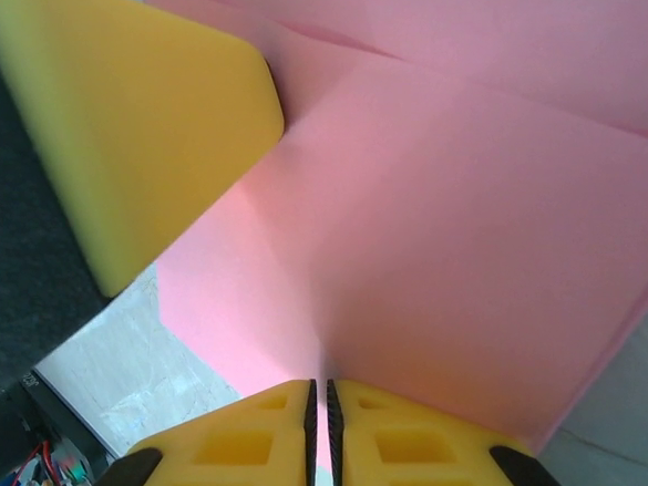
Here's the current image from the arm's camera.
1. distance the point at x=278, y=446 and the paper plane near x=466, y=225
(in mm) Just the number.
42
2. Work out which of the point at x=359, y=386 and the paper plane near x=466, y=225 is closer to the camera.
paper plane near x=466, y=225
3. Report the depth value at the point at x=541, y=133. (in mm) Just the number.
51
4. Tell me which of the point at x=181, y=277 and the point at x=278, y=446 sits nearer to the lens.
point at x=278, y=446
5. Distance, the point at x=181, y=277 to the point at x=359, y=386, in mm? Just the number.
59
